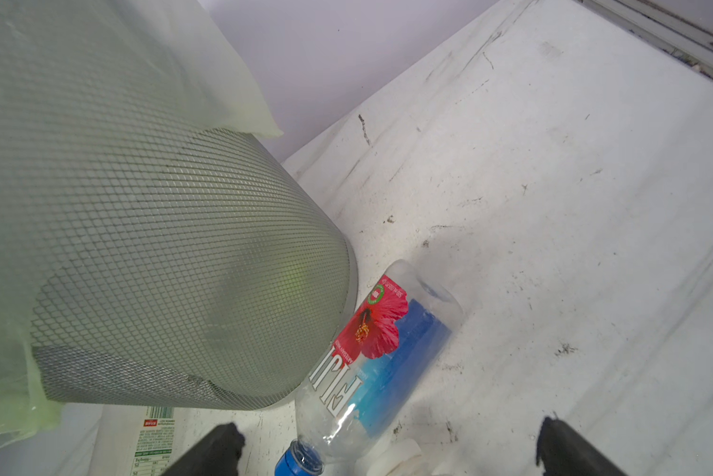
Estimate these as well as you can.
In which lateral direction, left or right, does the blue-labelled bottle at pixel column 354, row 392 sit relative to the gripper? Left
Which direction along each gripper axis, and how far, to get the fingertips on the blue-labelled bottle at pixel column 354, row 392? Left: 2.3 cm, then down: 8.7 cm, then forward: 9.5 cm
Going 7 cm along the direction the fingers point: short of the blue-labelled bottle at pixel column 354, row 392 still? Yes
